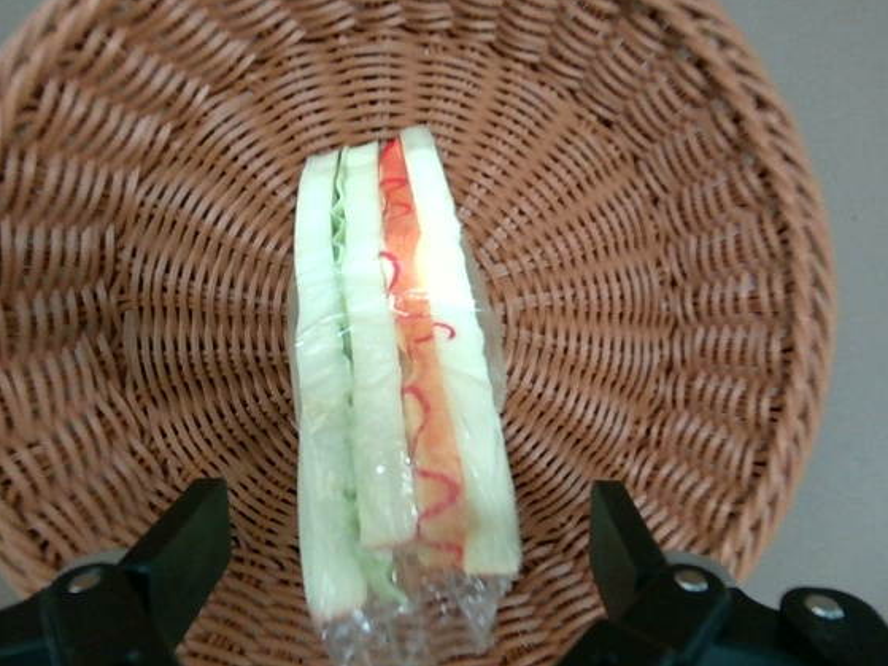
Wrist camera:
<question>does the basket at <663, 221> fall within 10 inches of gripper tips
a: No
b: Yes</question>
<answer>b</answer>
